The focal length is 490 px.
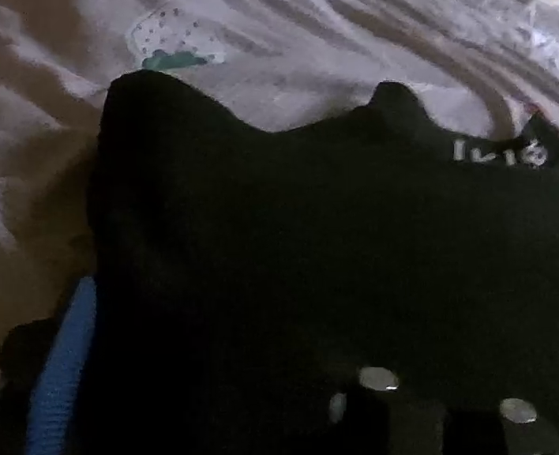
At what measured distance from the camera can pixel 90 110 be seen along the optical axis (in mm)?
199

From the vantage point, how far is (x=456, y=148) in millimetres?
260

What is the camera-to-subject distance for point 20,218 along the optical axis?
16.3 cm

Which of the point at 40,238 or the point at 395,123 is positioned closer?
the point at 40,238

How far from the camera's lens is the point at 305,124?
24.0 cm

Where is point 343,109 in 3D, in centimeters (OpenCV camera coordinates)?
(3.5, -6.2, 25.4)

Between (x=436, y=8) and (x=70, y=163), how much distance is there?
1.344 feet

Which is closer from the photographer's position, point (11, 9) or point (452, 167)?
point (452, 167)

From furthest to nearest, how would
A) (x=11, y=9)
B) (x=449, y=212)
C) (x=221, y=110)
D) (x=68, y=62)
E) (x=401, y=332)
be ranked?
(x=11, y=9)
(x=68, y=62)
(x=449, y=212)
(x=221, y=110)
(x=401, y=332)

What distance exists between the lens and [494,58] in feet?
1.30

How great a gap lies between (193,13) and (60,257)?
7.65 inches

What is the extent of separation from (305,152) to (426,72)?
0.18 m

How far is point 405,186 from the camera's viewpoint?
0.21m

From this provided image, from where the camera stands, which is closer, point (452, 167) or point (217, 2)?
point (452, 167)

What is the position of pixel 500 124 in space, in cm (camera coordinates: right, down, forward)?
(16.0, -6.7, 31.6)

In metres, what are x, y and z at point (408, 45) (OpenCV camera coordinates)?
(0.109, -0.141, 0.364)

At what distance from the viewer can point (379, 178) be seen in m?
0.21

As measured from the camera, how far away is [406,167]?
0.735 feet

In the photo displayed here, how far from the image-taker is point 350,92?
26.7cm

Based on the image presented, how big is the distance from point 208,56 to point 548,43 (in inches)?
17.49

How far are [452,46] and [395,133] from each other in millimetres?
201

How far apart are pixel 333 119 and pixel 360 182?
0.05 metres

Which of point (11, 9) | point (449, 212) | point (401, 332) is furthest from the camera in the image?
point (11, 9)
